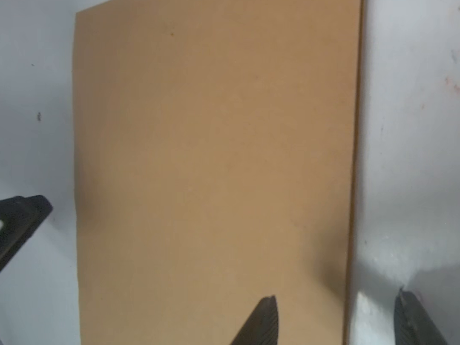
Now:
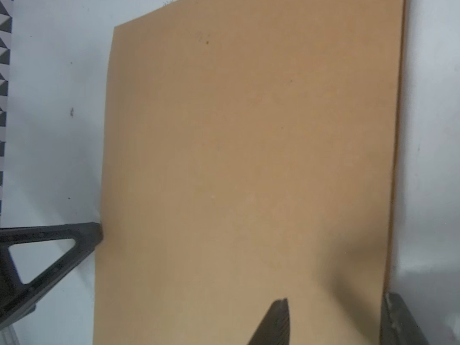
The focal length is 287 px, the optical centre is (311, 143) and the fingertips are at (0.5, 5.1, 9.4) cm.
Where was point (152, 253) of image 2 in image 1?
[134, 250]
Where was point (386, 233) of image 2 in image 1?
[347, 225]
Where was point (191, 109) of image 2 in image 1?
[162, 106]
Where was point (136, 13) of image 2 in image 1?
out of view
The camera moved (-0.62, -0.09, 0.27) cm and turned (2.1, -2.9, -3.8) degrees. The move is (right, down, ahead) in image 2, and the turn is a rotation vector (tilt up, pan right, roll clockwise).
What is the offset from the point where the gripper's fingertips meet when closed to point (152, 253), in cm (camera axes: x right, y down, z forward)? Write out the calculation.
In image 1: (134, 250)
Lens distortion: small
Corrected for the turn = (134, 250) rotated by (-2.1, 2.9, 3.8) degrees = (144, 247)
Shift in x = 144 - 152 = -8 px, too small to triangulate
Depth by eye ≈ 18.1 cm
Right of the camera ≈ -10.2 cm
Down from the camera ≈ 6.5 cm
Offset = (right, down, depth) - fingertips = (-10.2, 6.5, 18.1) - (0.5, 5.1, 9.4) = (-10.7, 1.4, 8.7) cm
Between the fingers? no
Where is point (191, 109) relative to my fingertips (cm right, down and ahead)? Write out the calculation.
In image 1: (162, 106)
Lens distortion: small
Corrected for the turn = (162, 106) rotated by (-2.1, 2.9, 3.8) degrees = (183, 108)
Shift in x = 183 - 191 = -8 px, too small to triangulate
Depth by eye ≈ 16.1 cm
Right of the camera = (x - centre x) · depth / focal length = (191 - 311) · 16.1 / 287 = -6.7 cm
Down from the camera = (y - centre y) · depth / focal length = (109 - 143) · 16.1 / 287 = -1.9 cm
Offset = (right, down, depth) - fingertips = (-6.7, -1.9, 16.1) - (0.5, 5.1, 9.4) = (-7.2, -7.0, 6.7) cm
Between the fingers? no
